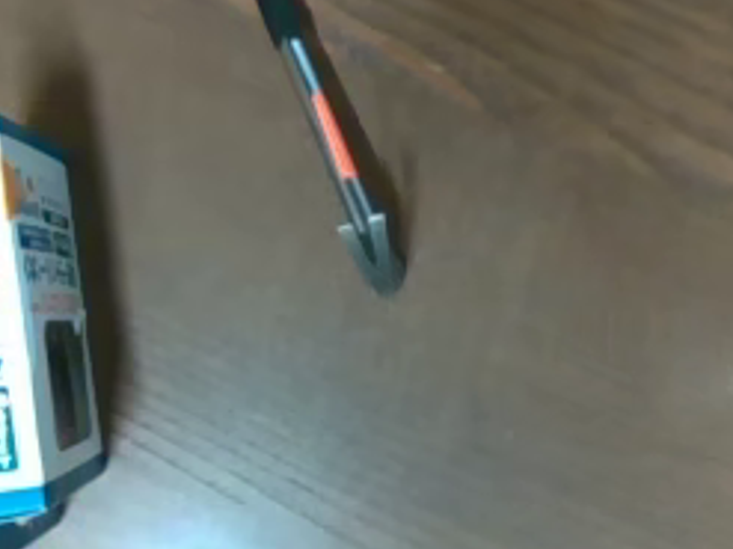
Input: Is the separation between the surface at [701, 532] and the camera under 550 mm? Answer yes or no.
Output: yes
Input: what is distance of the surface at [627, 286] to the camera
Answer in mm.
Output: 387
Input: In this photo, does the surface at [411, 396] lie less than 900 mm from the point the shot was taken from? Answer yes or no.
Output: yes
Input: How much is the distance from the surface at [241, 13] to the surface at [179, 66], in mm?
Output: 33
